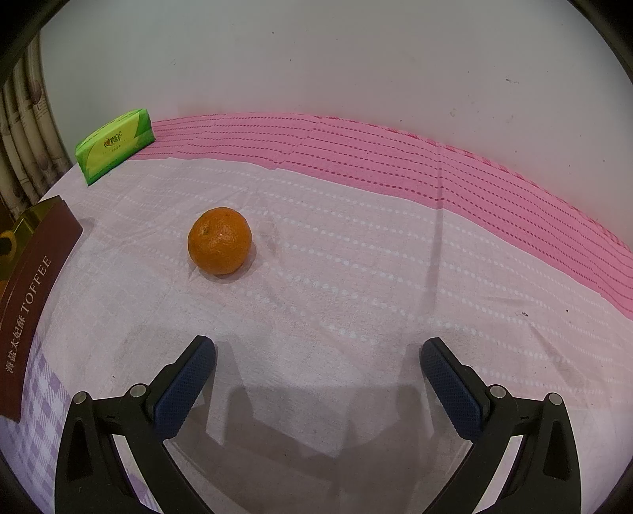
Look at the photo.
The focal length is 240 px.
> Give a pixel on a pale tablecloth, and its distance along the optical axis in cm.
[355, 276], 13.6 centimetres
